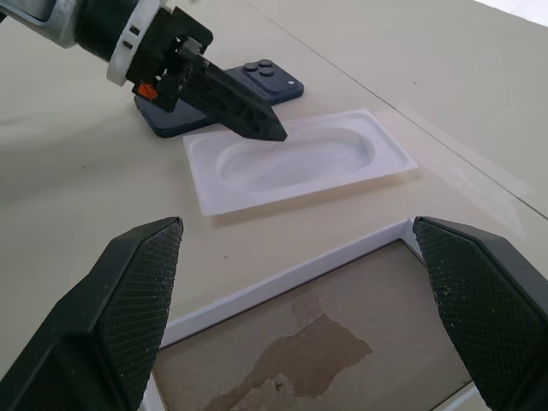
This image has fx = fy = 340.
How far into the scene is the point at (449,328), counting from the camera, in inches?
Roughly 3.3 in.
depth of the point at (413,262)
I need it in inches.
Roughly 8.4 in.
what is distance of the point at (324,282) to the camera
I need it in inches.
Roughly 8.0 in.
